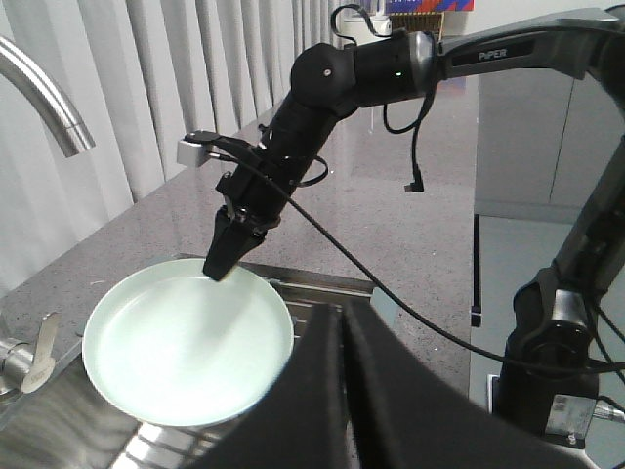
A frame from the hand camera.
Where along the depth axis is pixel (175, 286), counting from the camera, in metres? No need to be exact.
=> 0.48 m
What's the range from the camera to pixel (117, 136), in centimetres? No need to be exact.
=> 87 cm
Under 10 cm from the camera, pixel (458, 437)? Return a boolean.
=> true
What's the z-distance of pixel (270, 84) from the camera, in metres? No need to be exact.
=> 1.50 m
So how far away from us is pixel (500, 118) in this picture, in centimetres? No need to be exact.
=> 220 cm
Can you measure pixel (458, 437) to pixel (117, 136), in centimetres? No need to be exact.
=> 90 cm
